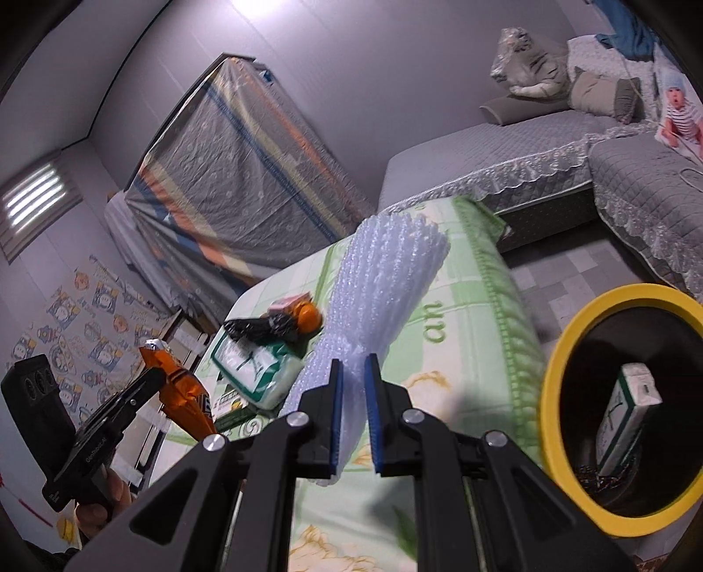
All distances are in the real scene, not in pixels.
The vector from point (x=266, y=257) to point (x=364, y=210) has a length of 2.4 feet.
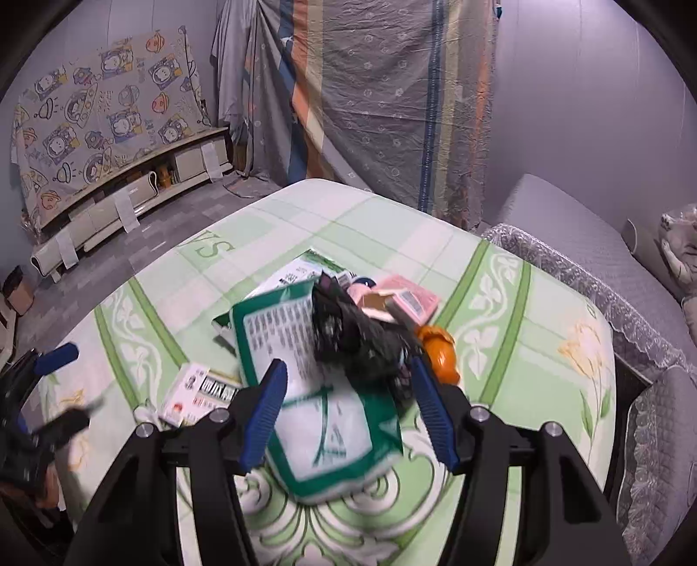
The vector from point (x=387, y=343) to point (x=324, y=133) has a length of 5.1 feet.
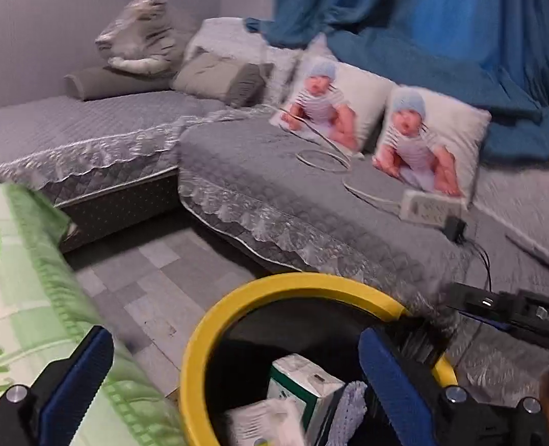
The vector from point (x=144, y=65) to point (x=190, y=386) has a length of 5.7 feet.
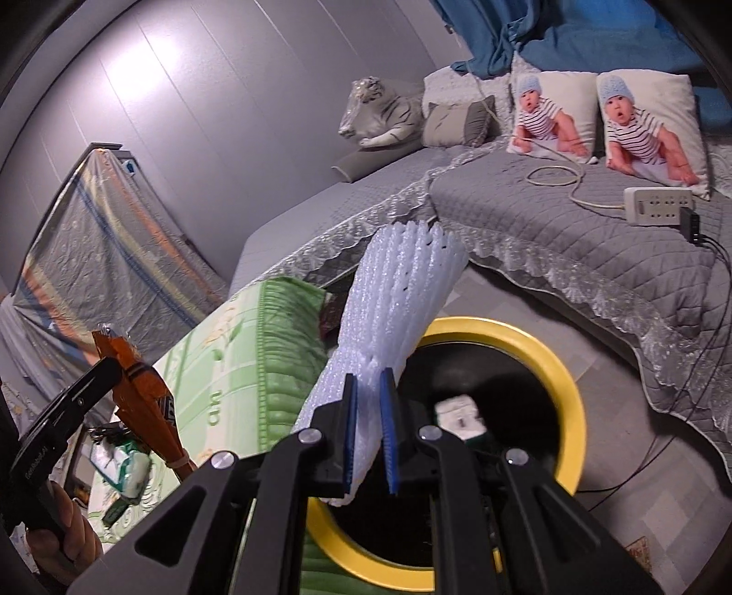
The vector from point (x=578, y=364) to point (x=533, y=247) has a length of 1.2 feet.
